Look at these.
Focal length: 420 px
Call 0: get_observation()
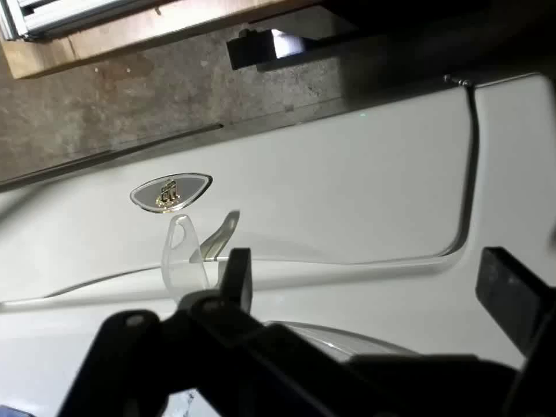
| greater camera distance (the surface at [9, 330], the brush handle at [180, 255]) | the surface at [9, 330] |
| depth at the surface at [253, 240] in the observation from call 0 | 0.377 metres |
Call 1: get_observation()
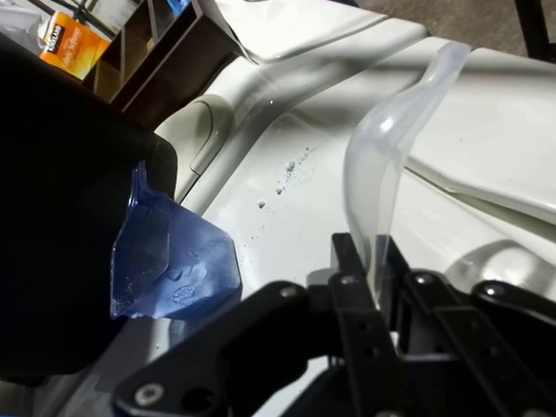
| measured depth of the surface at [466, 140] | 0.248 metres |
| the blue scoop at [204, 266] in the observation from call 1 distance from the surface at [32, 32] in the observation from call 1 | 0.248 metres |
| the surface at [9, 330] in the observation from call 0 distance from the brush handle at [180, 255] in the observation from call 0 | 0.241 metres |
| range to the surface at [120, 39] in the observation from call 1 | 0.738 metres |
